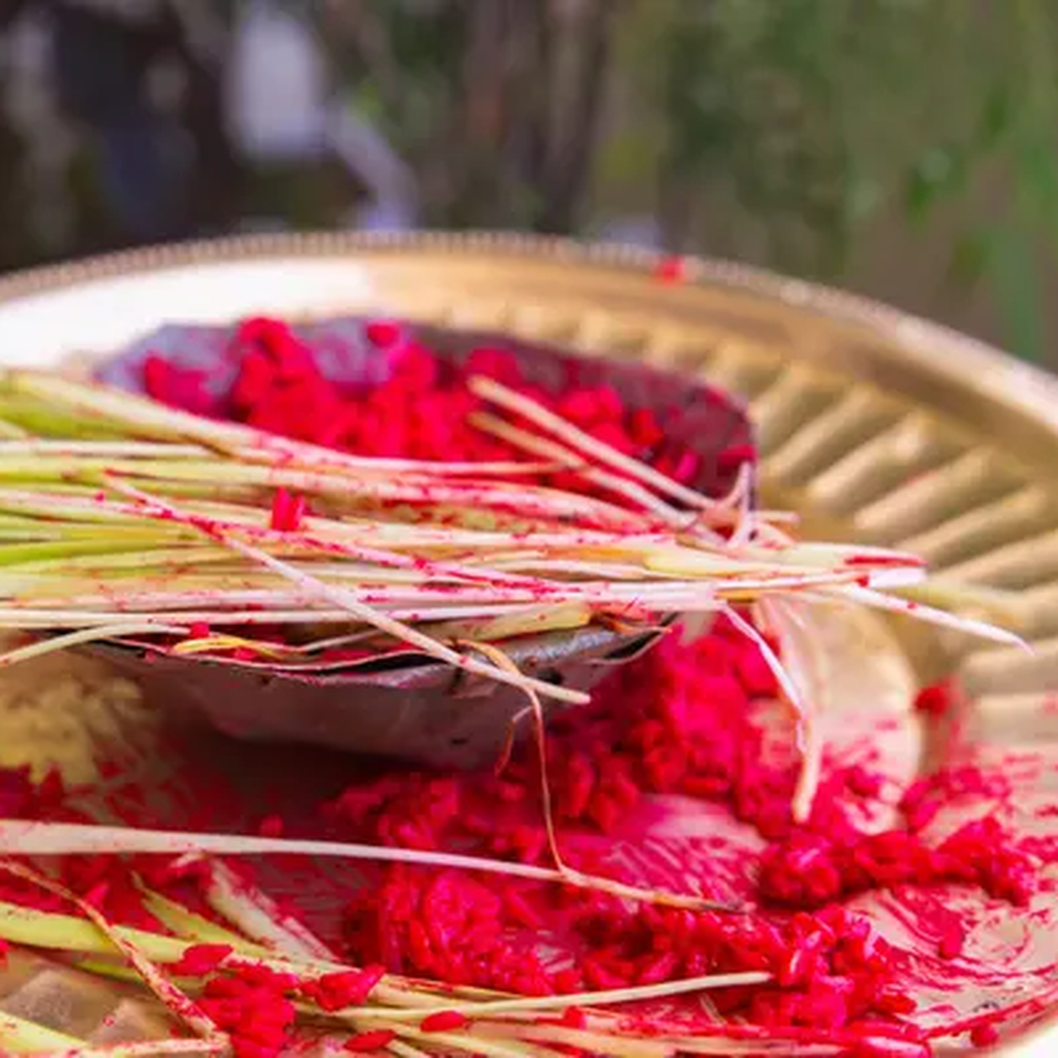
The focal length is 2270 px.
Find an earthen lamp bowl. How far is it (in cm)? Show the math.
Location: (411, 681)
Edges: (167, 707), (707, 384)
Span in pixels = √((707 − 167)² + (707 − 384)²) = 629 px
True span ≈ 10.5 cm
Depth = focal length × true span / span in pixels = 2270 × 10.5 / 629 = 37.9 cm
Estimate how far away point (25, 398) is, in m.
0.43
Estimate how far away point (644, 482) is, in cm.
42.0
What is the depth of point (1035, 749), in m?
0.41
